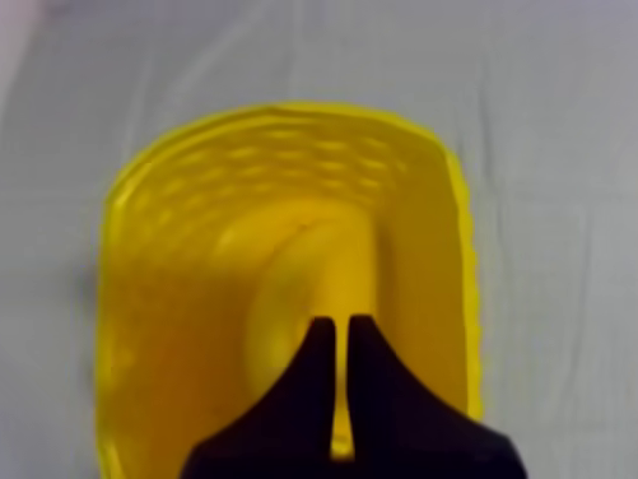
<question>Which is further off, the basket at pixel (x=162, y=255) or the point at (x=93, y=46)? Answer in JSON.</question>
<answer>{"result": "point at (x=93, y=46)"}</answer>
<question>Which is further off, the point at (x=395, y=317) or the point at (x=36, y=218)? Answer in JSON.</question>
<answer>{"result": "point at (x=36, y=218)"}</answer>
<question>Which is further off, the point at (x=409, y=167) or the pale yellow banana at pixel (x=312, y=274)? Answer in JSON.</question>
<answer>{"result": "pale yellow banana at pixel (x=312, y=274)"}</answer>
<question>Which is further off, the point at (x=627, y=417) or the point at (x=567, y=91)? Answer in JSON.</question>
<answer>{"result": "point at (x=567, y=91)"}</answer>
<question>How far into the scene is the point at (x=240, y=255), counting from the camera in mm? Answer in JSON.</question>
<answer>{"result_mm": 356}</answer>
